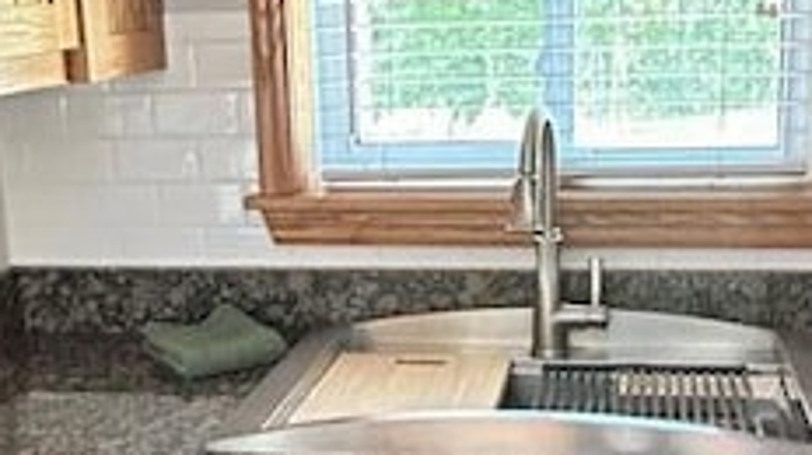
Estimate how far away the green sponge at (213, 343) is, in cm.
211.7
